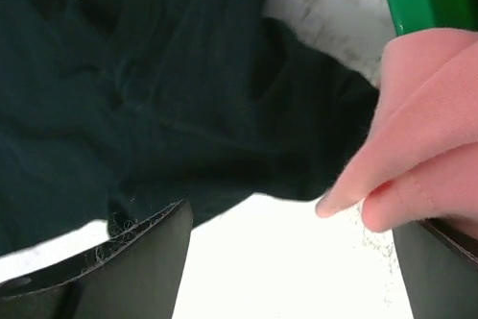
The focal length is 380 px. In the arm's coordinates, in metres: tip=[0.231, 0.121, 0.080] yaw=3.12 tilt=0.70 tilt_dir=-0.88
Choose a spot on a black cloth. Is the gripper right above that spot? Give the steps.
Black cloth: pixel (128, 128)
Spot straight below the gripper: (330, 175)
Gap right in the image ≈ -0.154 m
Gap up in the image ≈ 0.002 m
Image right, in the arm's axes = (cos(yaw), sin(yaw)) = (cos(3.12), sin(3.12)) = (-1.000, 0.022)
Image up, in the arm's axes = (-sin(yaw), cos(yaw)) = (-0.022, -1.000)
Move = gap right × image right + gap up × image up = -0.154 × (-1.000, 0.022) + 0.002 × (-0.022, -1.000) = (0.154, -0.005) m
Goal = tip + move = (0.231, 0.121) + (0.154, -0.005) = (0.385, 0.116) m
Distance to move = √(0.154² + (-0.005)²) = 0.154 m
Lined up (within 0.02 m)? 0.154 ≥ 0.02, so no
